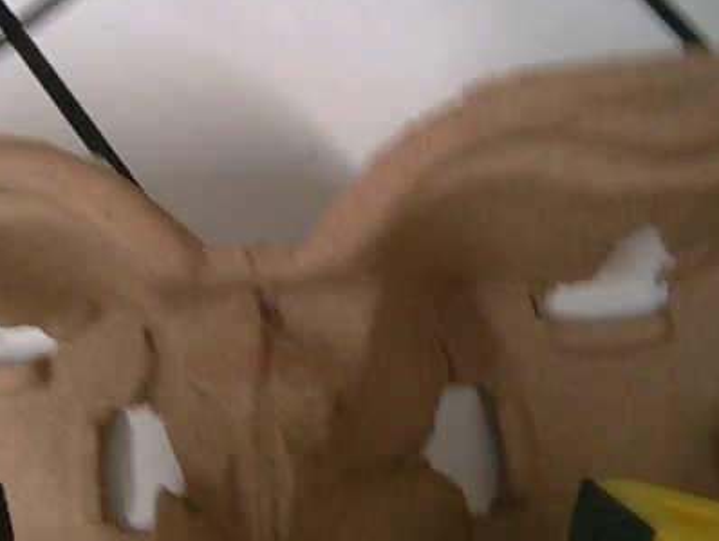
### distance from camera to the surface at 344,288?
9.5 cm

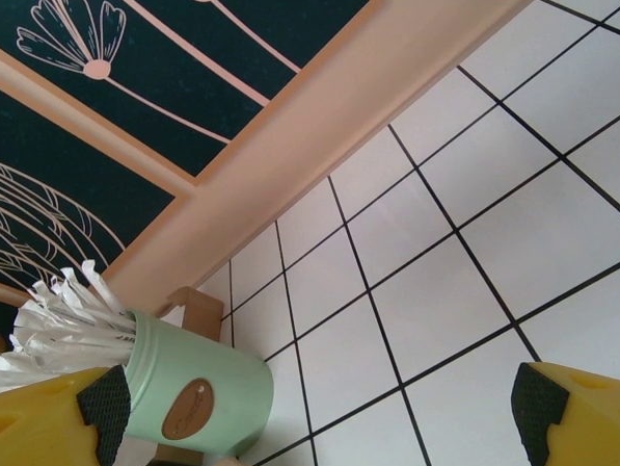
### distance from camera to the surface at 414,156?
44.5 cm

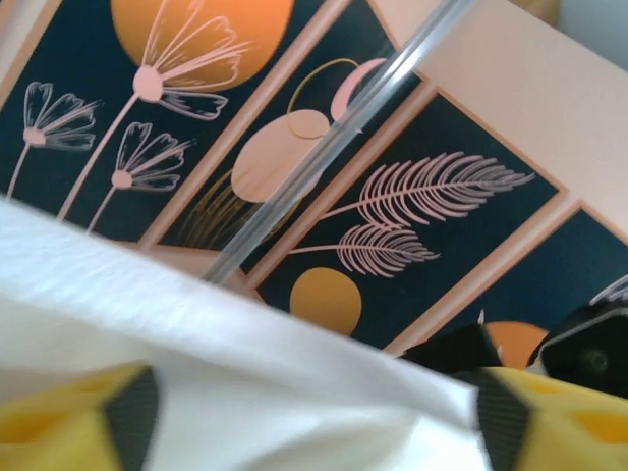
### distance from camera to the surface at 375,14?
73.3 cm

